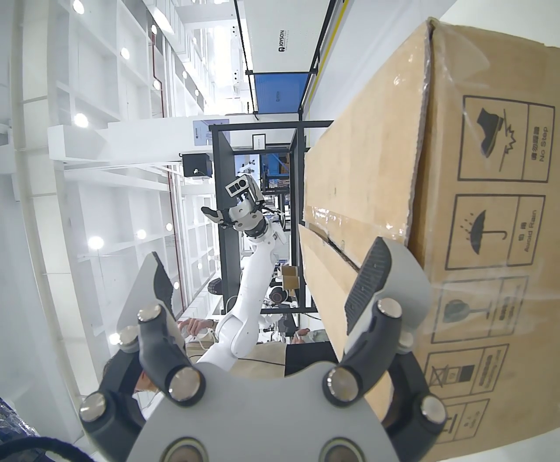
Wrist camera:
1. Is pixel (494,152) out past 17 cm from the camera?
No
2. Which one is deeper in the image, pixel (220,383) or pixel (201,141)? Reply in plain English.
That would be pixel (201,141).
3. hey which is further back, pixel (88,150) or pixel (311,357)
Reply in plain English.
Pixel (88,150) is more distant.
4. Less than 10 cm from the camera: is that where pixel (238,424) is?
Yes
